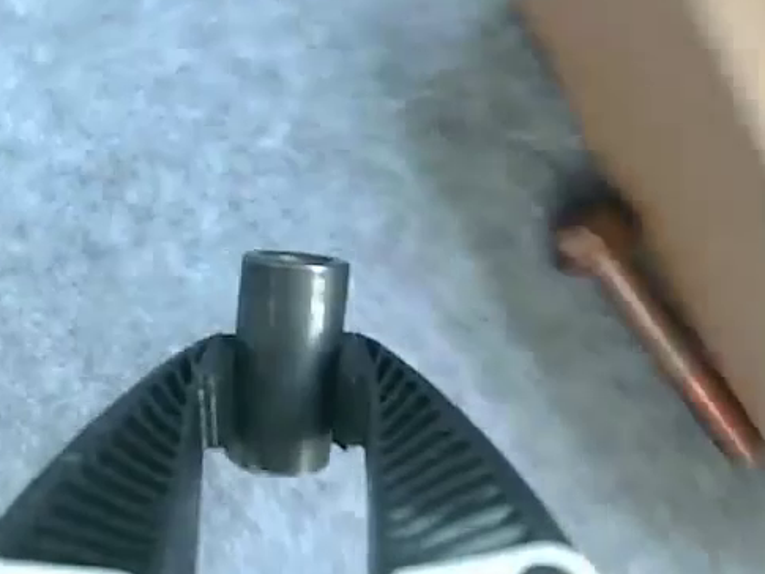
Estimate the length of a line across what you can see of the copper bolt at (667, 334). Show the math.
Real size ≈ 7.4 cm
Opposite edges: (577, 221), (763, 454)
Apparent size = sqrt((763 - 577)^2 + (454 - 221)^2) = 298 px
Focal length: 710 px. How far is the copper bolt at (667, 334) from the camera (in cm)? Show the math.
Depth = focal length * real size / apparent size = 710 * 7.4 / 298 = 17.6 cm
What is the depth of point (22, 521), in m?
0.08
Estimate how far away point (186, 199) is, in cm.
16.7
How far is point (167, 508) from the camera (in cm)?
8.7
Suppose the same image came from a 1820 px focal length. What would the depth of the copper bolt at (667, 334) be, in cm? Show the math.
Depth = focal length * real size / apparent size = 1820 * 7.4 / 298 = 45.2 cm
